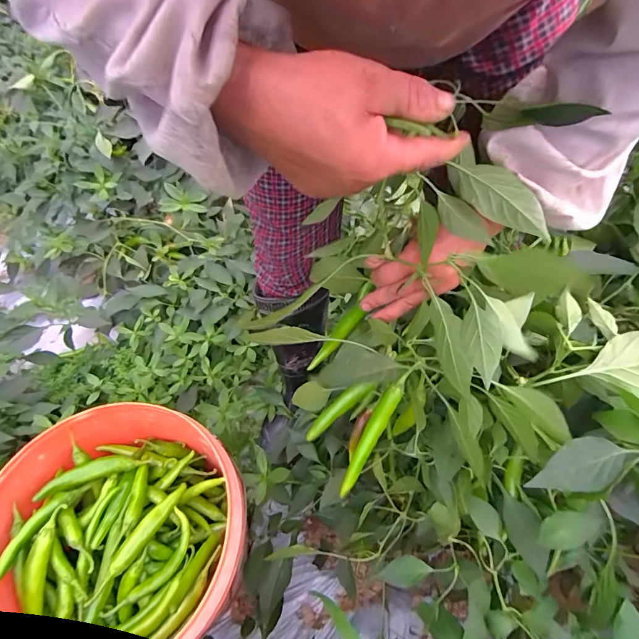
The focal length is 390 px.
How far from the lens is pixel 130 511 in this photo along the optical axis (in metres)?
0.512

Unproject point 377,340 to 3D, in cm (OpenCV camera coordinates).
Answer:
(7.7, 2.7, 51.8)

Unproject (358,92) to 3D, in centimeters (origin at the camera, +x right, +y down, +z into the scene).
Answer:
(2.2, -12.4, 21.6)

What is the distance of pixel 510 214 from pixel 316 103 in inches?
7.40

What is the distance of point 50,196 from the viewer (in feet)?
4.017

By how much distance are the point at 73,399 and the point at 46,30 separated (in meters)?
0.831

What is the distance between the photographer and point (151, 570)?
0.511m

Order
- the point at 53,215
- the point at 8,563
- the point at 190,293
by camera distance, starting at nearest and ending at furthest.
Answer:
the point at 8,563, the point at 190,293, the point at 53,215

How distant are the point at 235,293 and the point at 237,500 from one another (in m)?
0.520

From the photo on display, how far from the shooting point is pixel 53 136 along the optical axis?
1358 millimetres

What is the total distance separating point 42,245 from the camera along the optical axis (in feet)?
3.981

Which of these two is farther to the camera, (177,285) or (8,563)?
(177,285)

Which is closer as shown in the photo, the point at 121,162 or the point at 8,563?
the point at 8,563

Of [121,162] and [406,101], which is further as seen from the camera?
[121,162]

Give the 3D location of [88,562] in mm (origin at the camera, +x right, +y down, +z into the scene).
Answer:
(-285, 300, 487)

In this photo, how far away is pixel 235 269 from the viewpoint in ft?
3.035

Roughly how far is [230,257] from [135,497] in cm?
56.9

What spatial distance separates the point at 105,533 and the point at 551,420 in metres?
0.529

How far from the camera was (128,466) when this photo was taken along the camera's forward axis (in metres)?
0.549

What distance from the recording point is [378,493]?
1.840 ft

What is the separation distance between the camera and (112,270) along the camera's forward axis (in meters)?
1.061

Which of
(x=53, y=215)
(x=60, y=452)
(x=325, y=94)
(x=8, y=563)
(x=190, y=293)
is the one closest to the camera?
(x=325, y=94)

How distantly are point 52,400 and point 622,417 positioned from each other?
1.031 m
